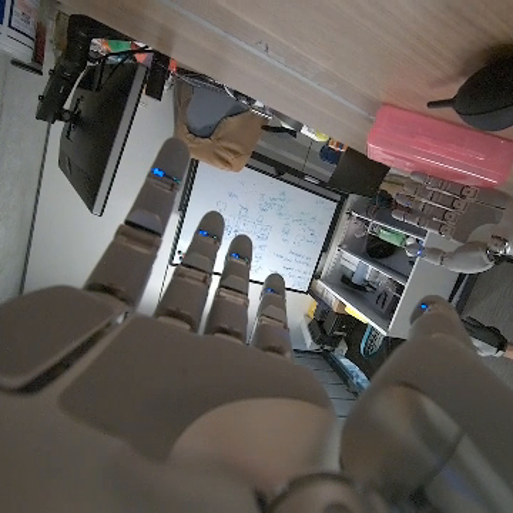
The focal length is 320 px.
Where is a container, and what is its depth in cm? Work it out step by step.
Pixel: (419, 143)
Edges: (371, 130), (511, 170)
Span in the image = √((511 - 371)² + (170 - 130)²) = 146 px
Actual span ≈ 19.7 cm
Depth = focal length × actual span / span in the image = 320 × 19.7 / 146 = 43.2 cm
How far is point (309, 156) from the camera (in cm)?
261.1
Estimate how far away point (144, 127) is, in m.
2.25
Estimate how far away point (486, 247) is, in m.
0.45
